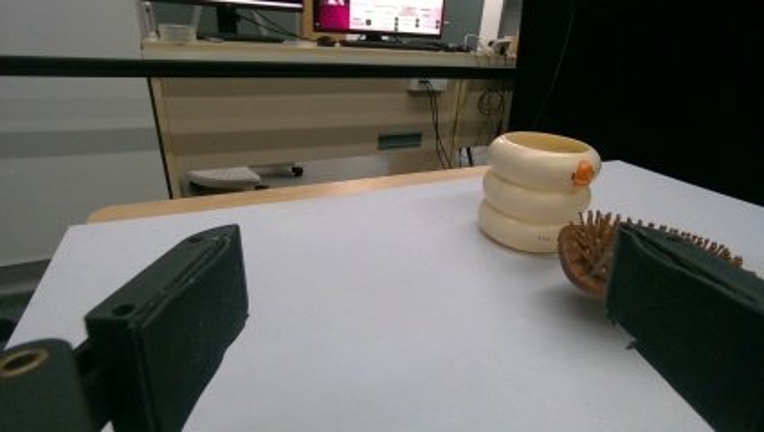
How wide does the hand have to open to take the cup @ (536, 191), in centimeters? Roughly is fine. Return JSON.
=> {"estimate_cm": 10}
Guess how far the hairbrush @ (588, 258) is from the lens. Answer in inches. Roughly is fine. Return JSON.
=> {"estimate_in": 11}
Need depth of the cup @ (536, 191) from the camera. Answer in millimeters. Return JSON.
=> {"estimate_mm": 350}
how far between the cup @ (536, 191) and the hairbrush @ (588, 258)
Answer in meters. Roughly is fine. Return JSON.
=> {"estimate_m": 0.09}
